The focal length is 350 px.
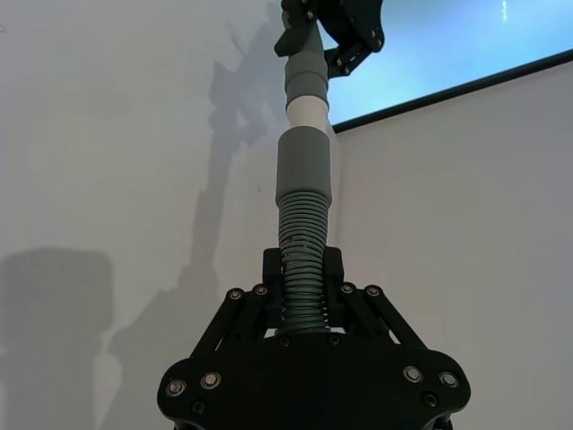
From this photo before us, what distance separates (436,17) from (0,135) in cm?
98.1

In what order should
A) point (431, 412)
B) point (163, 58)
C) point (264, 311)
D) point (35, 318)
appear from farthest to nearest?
point (163, 58) > point (35, 318) > point (264, 311) > point (431, 412)

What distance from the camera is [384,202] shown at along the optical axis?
70.5cm

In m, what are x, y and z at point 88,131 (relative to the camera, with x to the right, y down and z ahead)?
(-0.131, -0.055, 0.229)

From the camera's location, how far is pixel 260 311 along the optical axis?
0.15 meters

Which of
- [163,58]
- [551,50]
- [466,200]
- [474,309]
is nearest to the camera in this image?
[163,58]

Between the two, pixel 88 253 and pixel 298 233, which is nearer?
pixel 298 233

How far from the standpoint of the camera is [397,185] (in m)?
0.71

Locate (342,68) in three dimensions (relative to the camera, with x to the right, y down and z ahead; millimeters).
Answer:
(42, -112, 269)

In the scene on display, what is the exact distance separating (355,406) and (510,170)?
65.8 cm

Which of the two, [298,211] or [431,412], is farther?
[298,211]

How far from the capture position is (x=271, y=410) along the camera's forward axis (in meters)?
0.10

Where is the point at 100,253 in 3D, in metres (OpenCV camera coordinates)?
(-0.118, 0.025, 0.221)

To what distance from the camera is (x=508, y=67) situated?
81.9cm

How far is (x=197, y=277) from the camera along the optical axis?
11.85 inches

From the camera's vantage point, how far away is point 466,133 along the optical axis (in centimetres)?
71.2

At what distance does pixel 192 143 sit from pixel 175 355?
18.7 centimetres

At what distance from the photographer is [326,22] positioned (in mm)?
264

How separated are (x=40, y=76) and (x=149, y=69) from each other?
4.04 inches

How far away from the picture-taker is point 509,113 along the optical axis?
2.267 feet

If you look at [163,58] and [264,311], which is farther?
[163,58]

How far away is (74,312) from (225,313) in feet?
0.37

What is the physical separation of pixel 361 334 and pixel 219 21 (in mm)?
422
